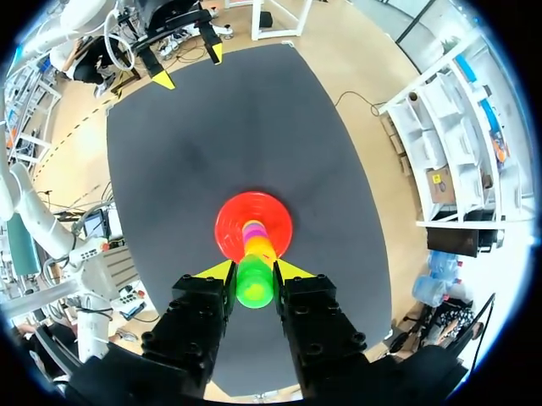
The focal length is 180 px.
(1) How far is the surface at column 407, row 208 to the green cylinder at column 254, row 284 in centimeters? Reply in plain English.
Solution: Close to 168.9 centimetres.
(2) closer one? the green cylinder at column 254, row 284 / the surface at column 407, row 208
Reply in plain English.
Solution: The green cylinder at column 254, row 284 is nearer the lens.
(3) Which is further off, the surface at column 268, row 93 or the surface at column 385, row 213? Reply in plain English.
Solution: The farther one is the surface at column 385, row 213.
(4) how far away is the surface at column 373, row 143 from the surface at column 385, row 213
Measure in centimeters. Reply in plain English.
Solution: I'd say 58.4 centimetres.
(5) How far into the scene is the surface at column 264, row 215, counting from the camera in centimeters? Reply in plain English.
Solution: The surface at column 264, row 215 sits about 38.4 centimetres away.
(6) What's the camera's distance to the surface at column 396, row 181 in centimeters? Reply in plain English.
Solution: It's 119.7 centimetres away.
